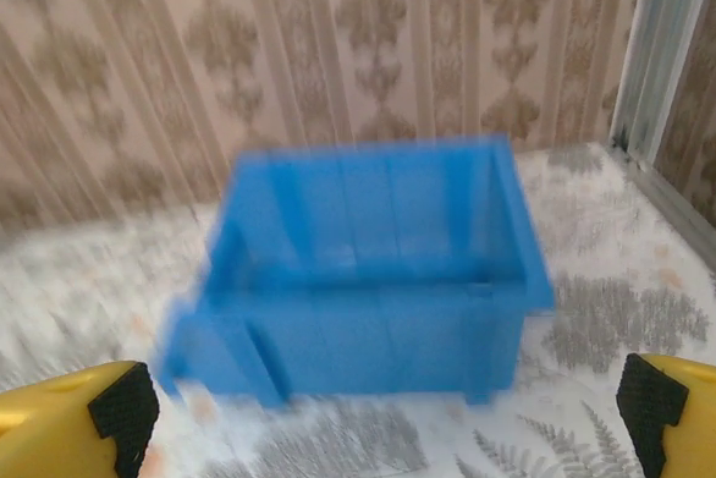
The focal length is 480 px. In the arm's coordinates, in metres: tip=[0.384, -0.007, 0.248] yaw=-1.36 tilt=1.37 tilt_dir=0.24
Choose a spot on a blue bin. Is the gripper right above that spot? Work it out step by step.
Blue bin: pixel (378, 273)
Where the gripper would land: below the image
Error right in the image ≈ -0.031 m
Error up in the image ≈ 0.238 m
Image right, in the arm's axes = (cos(yaw), sin(yaw)) = (cos(-1.36), sin(-1.36)) = (0.209, -0.978)
Image up, in the arm's axes = (-sin(yaw), cos(yaw)) = (0.978, 0.209)
Move = error right × image right + error up × image up = -0.031 × (0.209, -0.978) + 0.238 × (0.978, 0.209) = (0.226, 0.080) m
Goal = tip + move = (0.384, -0.007) + (0.226, 0.080) = (0.610, 0.073) m
Distance to move = √(0.226² + 0.080²) = 0.240 m
Lined up (within 0.02 m)? 0.240 ≥ 0.02, so no
